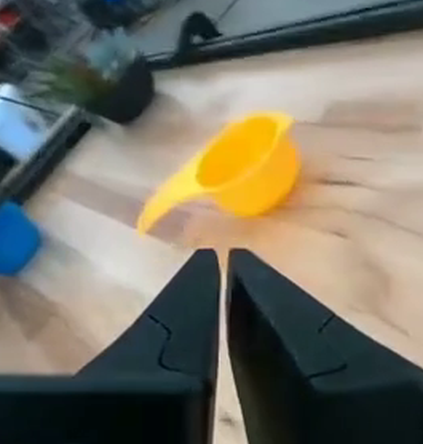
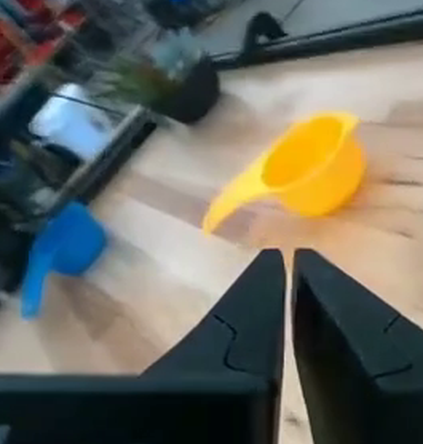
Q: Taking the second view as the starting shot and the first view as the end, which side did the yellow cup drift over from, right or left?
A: Right
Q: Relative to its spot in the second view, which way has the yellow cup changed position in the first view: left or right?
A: Left
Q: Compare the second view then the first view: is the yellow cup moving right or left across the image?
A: Left
